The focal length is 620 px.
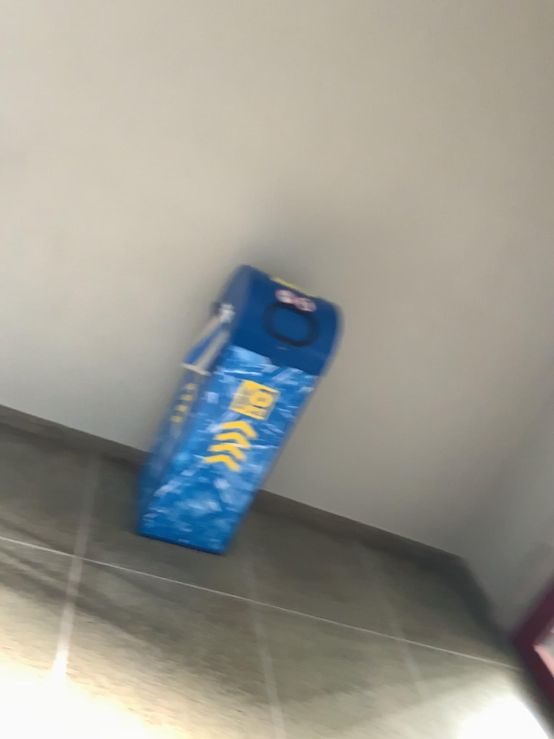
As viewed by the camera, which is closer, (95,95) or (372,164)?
(95,95)

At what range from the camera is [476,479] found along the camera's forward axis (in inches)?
125

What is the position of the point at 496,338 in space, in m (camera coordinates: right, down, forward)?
(1.01, -0.14, 2.86)

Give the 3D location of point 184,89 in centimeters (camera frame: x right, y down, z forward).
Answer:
(-34, -101, 224)

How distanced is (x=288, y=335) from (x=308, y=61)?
102cm

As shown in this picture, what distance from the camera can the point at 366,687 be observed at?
2182 mm

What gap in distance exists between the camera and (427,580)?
3.06m

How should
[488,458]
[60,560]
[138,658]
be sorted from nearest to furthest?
[138,658], [60,560], [488,458]

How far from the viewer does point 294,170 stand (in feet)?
7.93

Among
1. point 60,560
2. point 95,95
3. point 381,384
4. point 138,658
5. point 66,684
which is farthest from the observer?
point 381,384

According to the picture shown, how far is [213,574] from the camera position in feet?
7.68

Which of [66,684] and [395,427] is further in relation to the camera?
[395,427]

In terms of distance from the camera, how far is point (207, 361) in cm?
227

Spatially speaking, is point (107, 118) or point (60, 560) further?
point (107, 118)

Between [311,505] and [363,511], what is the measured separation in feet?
0.92

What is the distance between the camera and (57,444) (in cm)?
262

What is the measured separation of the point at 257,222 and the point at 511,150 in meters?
1.08

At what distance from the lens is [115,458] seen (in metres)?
2.71

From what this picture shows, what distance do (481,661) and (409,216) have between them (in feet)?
6.30

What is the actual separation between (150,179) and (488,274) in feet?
4.90

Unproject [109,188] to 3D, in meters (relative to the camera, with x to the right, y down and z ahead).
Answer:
(-0.64, -0.68, 2.33)

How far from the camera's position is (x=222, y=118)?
2301mm

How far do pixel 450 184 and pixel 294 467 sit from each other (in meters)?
1.45
